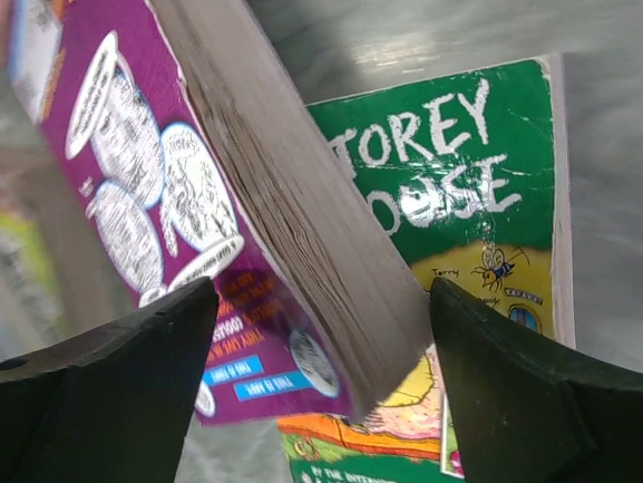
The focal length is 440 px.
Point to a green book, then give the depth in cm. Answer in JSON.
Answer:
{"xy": [474, 170], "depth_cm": 12.5}

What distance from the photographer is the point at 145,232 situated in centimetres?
17.6

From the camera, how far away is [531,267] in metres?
0.125

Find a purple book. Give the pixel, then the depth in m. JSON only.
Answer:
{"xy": [139, 192], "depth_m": 0.171}

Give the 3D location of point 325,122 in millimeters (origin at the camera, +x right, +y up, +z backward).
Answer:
(2, 39, -143)

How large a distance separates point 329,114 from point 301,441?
15.1cm

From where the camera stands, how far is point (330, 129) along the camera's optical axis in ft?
0.468

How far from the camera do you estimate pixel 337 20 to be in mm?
155

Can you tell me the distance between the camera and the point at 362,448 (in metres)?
0.189

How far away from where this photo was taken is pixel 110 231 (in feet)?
0.626

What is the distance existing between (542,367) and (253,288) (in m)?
0.093

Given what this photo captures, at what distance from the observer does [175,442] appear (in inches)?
4.53

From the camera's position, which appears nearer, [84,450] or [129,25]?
[84,450]

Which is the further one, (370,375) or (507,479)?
(370,375)

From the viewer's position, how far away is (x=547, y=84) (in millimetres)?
110

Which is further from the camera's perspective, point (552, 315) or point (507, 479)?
point (552, 315)

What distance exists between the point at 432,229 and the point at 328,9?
0.288ft

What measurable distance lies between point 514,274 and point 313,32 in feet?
0.363

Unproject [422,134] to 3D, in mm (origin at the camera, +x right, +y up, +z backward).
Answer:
(30, 32, -130)
